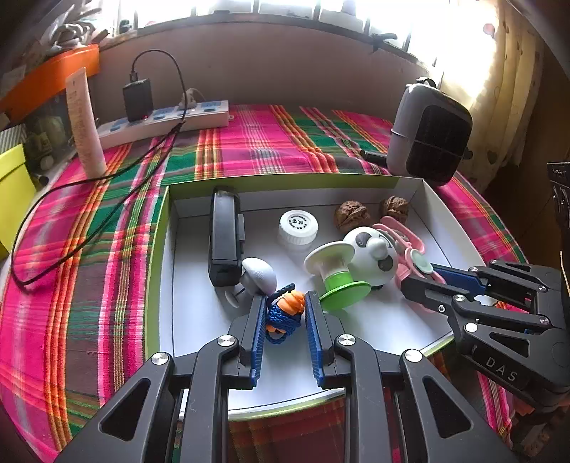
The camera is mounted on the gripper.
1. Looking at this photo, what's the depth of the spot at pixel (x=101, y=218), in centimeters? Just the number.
15.5
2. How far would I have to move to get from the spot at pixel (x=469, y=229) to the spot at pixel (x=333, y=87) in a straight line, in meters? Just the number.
0.441
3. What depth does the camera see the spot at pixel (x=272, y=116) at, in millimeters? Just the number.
339
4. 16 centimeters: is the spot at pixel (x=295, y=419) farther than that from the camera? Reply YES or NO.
NO.
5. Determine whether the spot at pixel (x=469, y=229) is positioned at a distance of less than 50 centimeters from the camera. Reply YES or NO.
YES.
